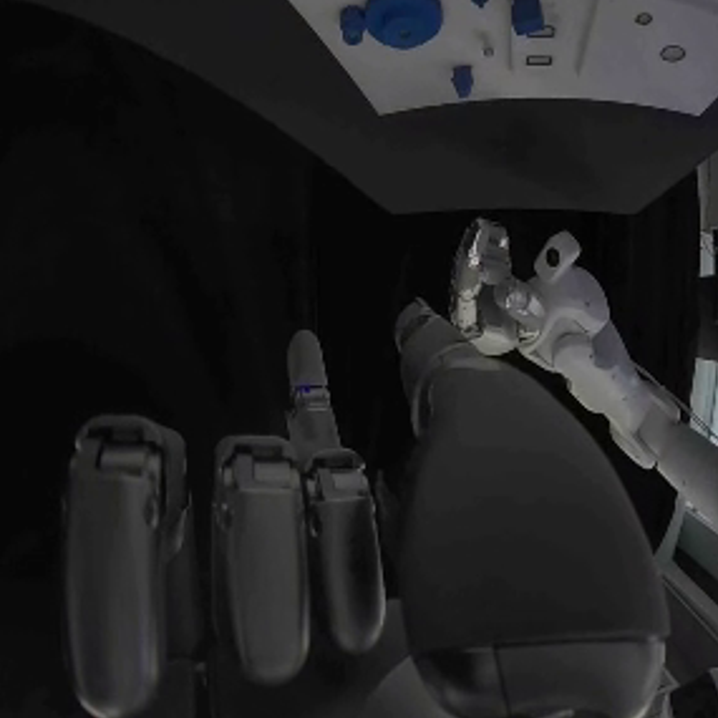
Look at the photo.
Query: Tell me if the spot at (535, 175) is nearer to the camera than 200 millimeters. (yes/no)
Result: No
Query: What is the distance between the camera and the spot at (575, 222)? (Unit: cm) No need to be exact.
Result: 129 centimeters
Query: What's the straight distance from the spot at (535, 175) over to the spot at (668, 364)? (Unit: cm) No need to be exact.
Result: 124 centimeters
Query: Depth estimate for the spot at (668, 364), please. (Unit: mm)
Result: 1112 millimeters
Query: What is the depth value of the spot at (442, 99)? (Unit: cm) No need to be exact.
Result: 35 centimeters
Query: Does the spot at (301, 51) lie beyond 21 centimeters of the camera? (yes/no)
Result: Yes
